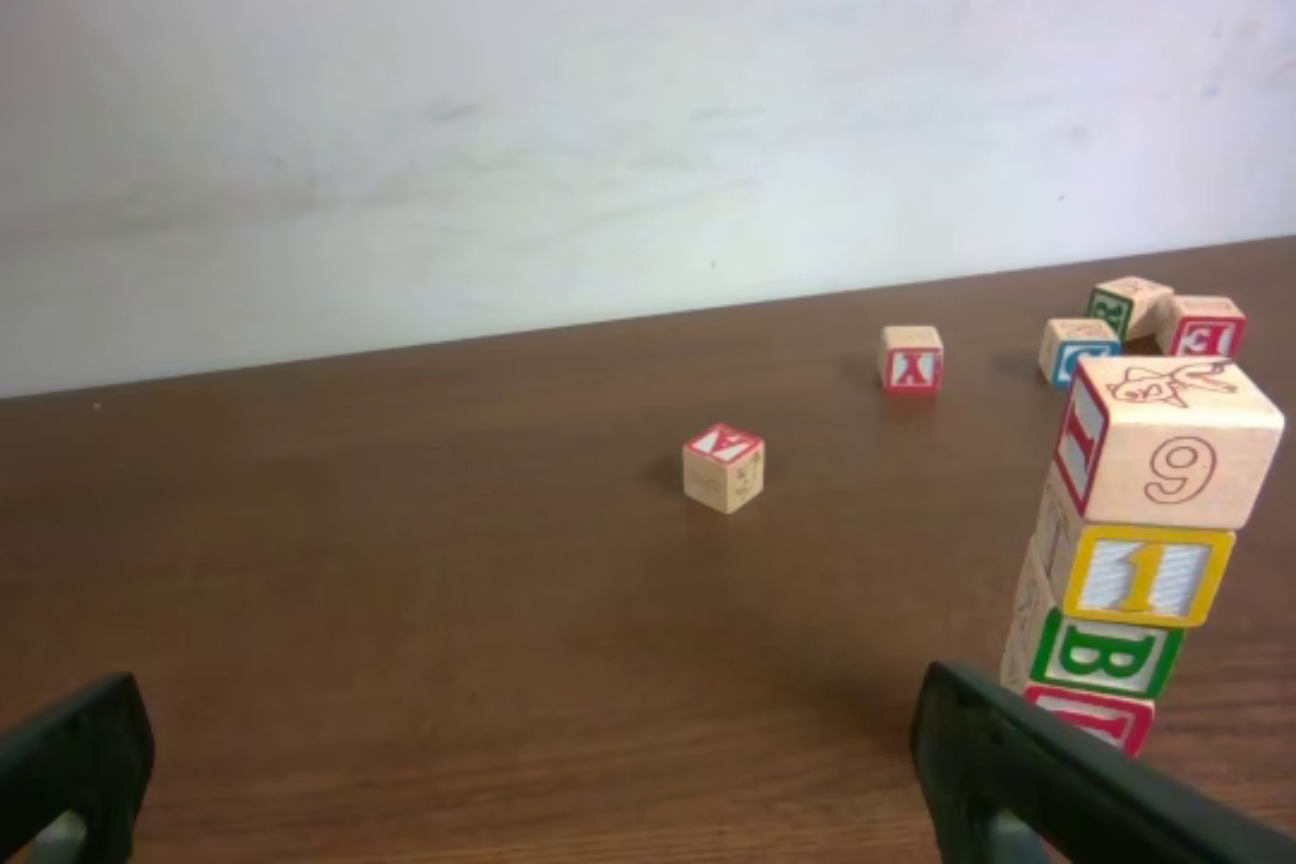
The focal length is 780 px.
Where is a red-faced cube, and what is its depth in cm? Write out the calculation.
Location: (910, 363)
Endpoints: (910, 327), (910, 392)
Size in pixels = 392 - 327 = 65 px
True size ≈ 4.0 cm
Distance = focal length × true size / size in pixels = 780 × 4.0 / 65 = 48.0 cm
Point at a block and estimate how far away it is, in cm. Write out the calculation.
Location: (1172, 421)
Endpoints: (1168, 358), (1168, 524)
Size in pixels = 524 - 358 = 166 px
True size ≈ 3.8 cm
Distance = focal length × true size / size in pixels = 780 × 3.8 / 166 = 17.9 cm
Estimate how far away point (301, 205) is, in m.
0.581
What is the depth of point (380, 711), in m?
0.315
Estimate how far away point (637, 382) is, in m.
0.531
